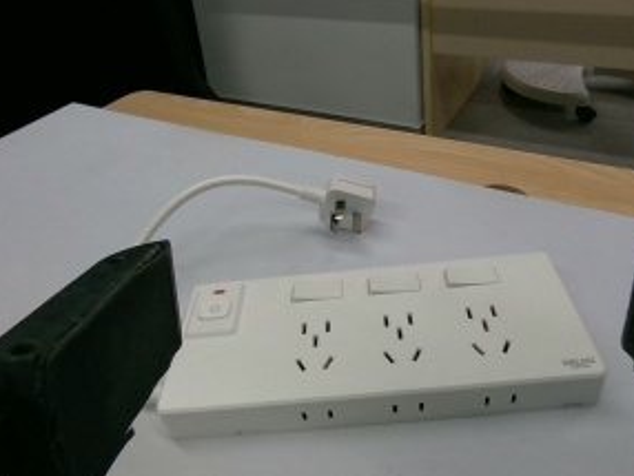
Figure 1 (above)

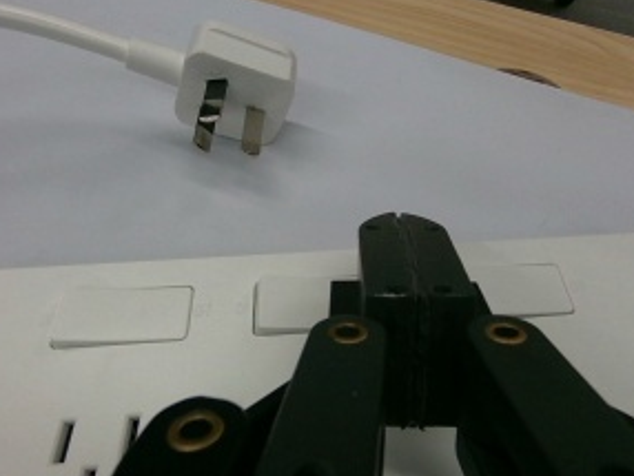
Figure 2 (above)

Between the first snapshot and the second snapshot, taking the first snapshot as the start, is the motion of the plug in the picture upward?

yes

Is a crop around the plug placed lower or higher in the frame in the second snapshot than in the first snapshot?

higher

